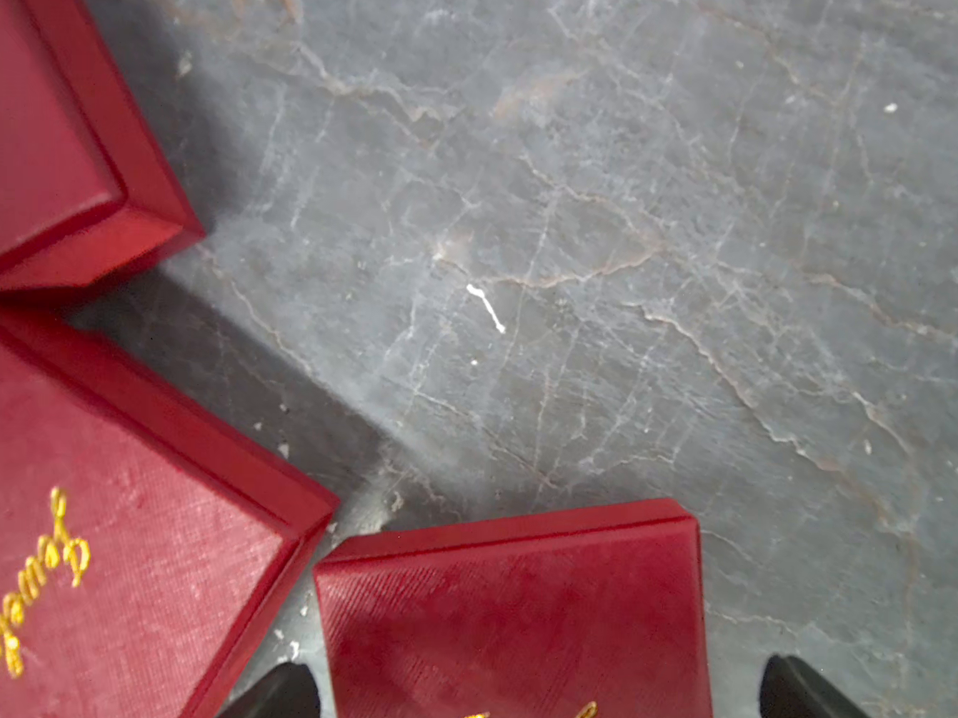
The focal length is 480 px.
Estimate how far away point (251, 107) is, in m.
0.130
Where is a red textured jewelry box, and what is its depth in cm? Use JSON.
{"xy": [516, 636], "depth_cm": 10.3}
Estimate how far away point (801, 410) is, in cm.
13.7
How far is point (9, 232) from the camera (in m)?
0.097
